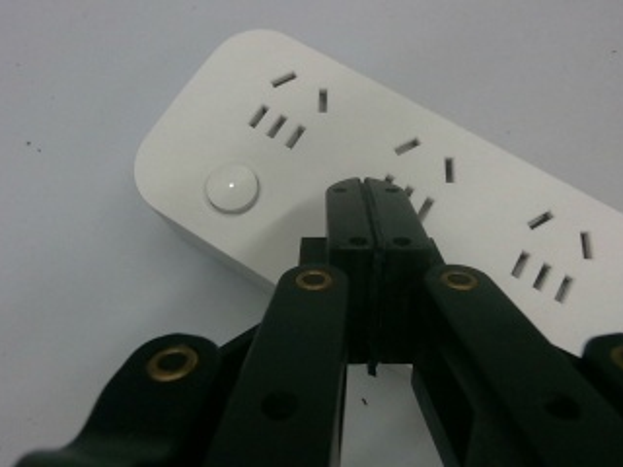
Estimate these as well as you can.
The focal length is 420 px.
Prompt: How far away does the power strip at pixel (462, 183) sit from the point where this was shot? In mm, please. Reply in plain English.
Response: The power strip at pixel (462, 183) appears at a camera distance of 117 millimetres.

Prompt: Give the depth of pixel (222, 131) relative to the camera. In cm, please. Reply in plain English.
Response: The distance from the camera to pixel (222, 131) is 12.4 centimetres.

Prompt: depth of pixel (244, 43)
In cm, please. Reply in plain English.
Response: Pixel (244, 43) sits 13.2 centimetres from the camera.

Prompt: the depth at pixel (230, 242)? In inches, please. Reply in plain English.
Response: Pixel (230, 242) has a depth from the camera of 4.5 inches.

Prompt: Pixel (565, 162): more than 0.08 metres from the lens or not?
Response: Yep

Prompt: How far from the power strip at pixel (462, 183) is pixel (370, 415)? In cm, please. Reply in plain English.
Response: Going straight from pixel (370, 415) to the power strip at pixel (462, 183) covers 7.6 centimetres.

